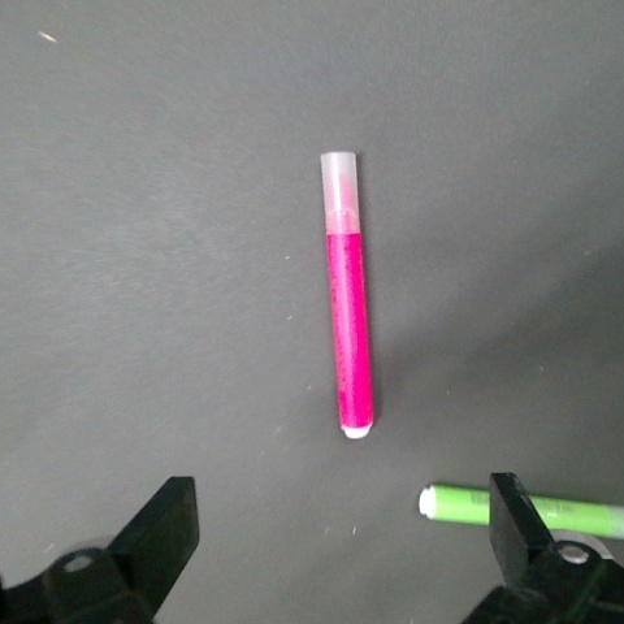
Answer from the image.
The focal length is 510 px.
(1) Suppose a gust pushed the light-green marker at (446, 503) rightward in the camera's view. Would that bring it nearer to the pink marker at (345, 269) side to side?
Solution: no
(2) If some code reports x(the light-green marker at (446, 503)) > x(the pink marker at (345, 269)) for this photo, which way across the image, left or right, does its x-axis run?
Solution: right
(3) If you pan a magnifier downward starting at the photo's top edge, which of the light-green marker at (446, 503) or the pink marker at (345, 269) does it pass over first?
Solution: the pink marker
